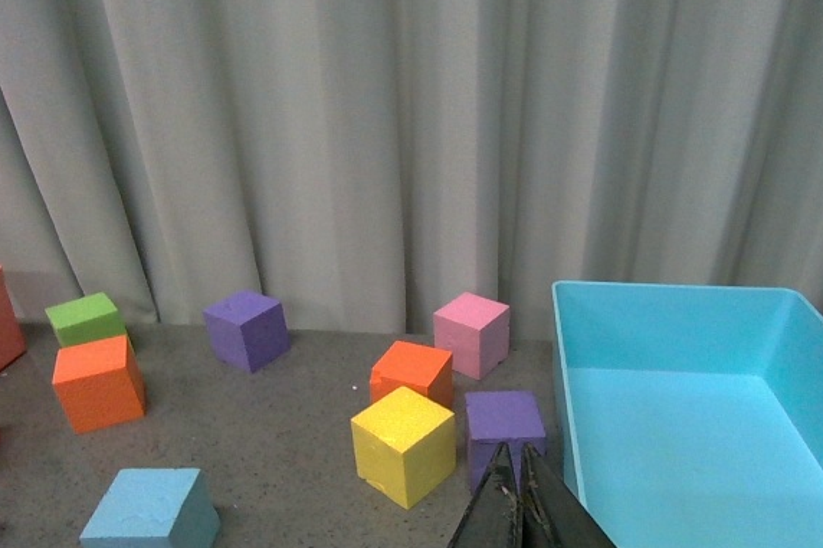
Q: If this photo were mirrored top-to-bottom, would the orange cube @ column 98, row 383 appear on the left or right of the yellow cube @ column 405, row 433?
A: Left.
Q: If the photo were read like a map with north at the top, which of the yellow cube @ column 405, row 433 or the pink cube @ column 472, row 322 would be further north?
A: The pink cube.
Q: From the camera's viewpoint, would 'go left of the yellow cube @ column 405, row 433' be a good hint for finding the orange cube @ column 98, row 383?
A: Yes.
Q: If the image were mistakenly rotated 180 degrees, which side of centre would the teal bin @ column 737, row 448 land on, left or right?
A: Left.
